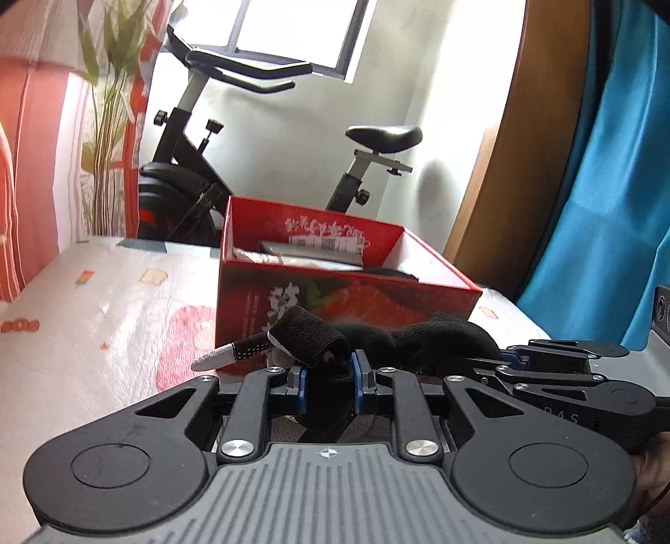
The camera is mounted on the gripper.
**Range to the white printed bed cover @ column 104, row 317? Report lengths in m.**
0.314 m

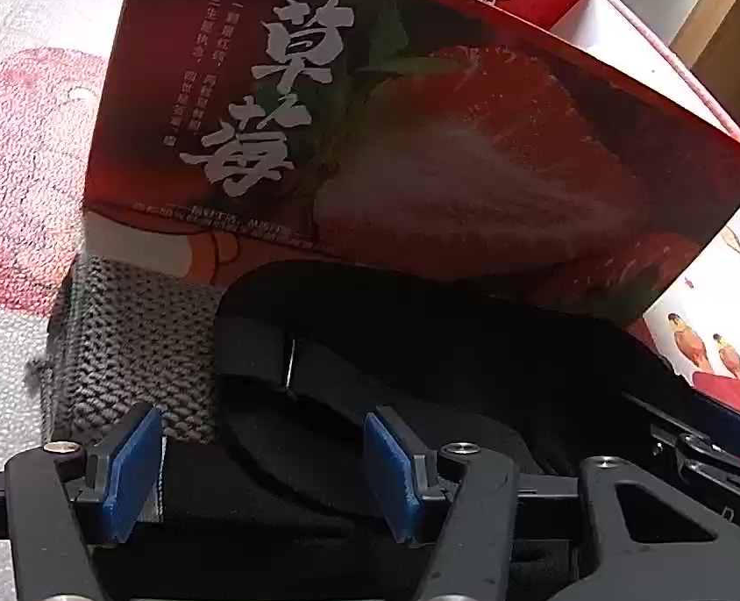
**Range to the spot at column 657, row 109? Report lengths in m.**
0.246 m

